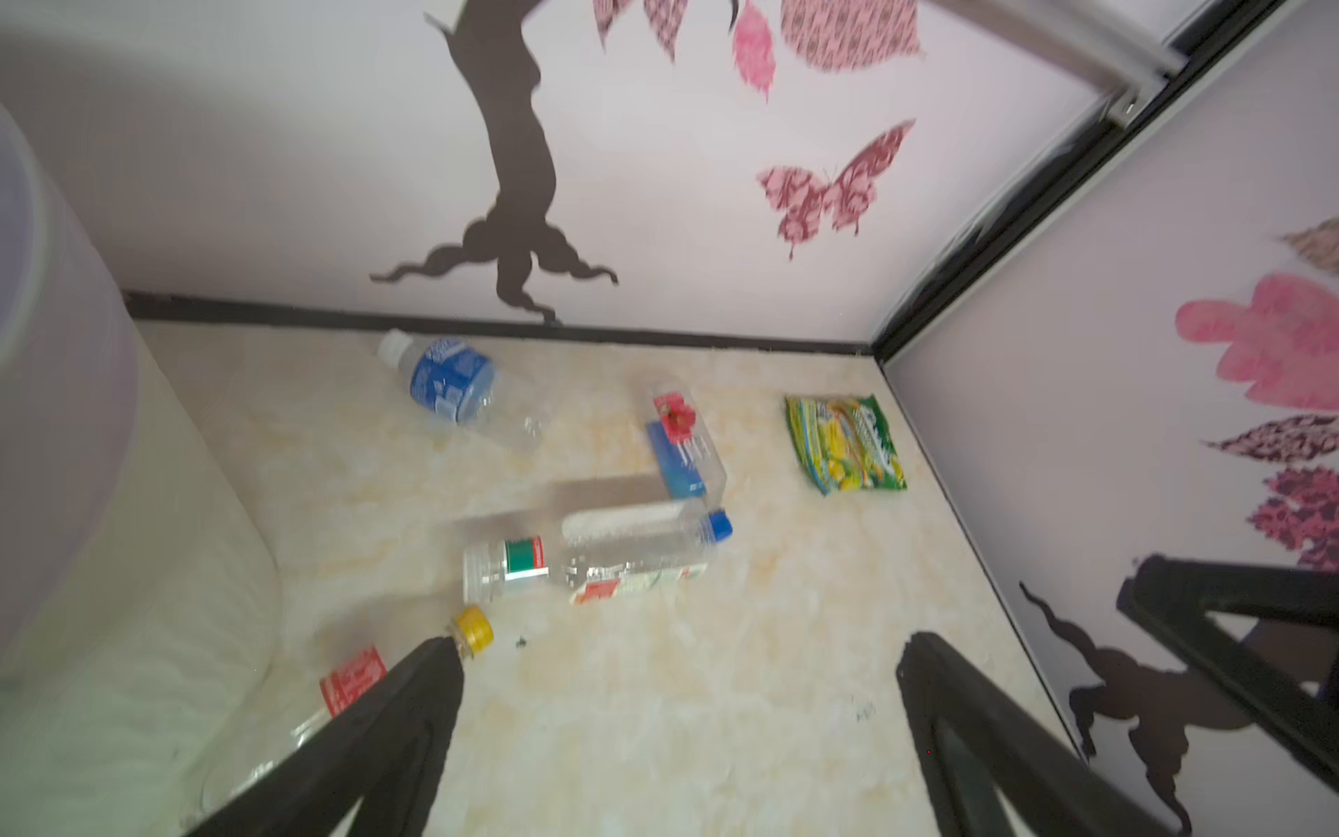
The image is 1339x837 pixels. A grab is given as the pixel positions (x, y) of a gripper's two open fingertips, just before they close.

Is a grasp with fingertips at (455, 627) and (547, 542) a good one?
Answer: No

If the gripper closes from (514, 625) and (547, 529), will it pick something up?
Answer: Yes

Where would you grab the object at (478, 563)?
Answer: [[501, 538], [505, 617]]

